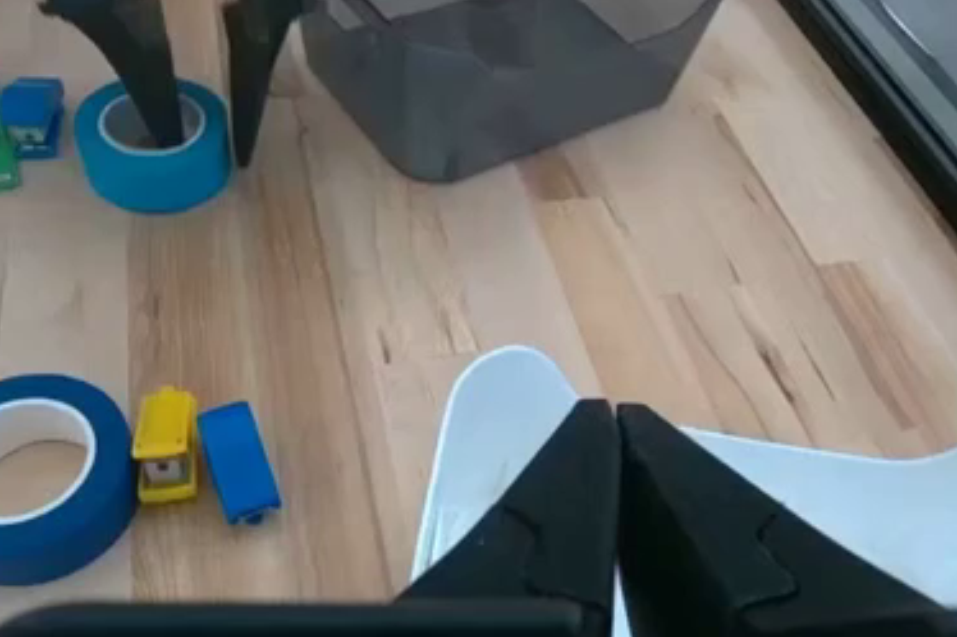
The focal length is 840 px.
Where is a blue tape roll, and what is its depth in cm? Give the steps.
Location: (37, 546)
Endpoints: (4, 378), (30, 581)
Span in the image = √((30 − 4)² + (581 − 378)²) = 205 px
True span ≈ 6.4 cm
Distance = focal length × true span ÷ span in the image = 840 × 6.4 ÷ 205 = 26.2 cm
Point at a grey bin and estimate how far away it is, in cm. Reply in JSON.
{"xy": [474, 67], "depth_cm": 34.1}
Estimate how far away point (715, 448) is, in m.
0.275
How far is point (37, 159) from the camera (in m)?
0.358
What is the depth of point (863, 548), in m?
0.297
